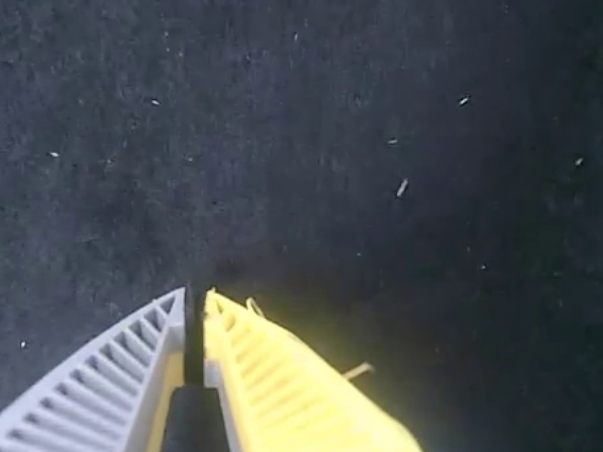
> Estimate the camera's range to the spot at (67, 120). [centimetres]
13.5 centimeters
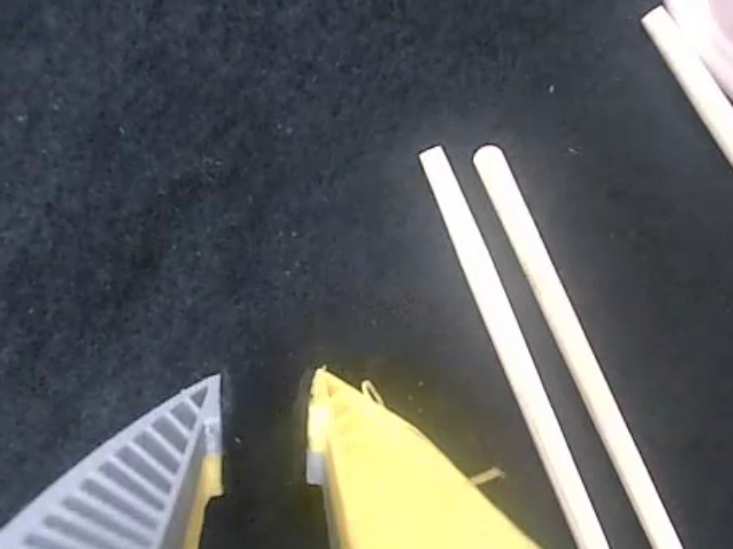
> Estimate the camera's range to the spot at (572, 18). [centimetres]
15.4 centimeters
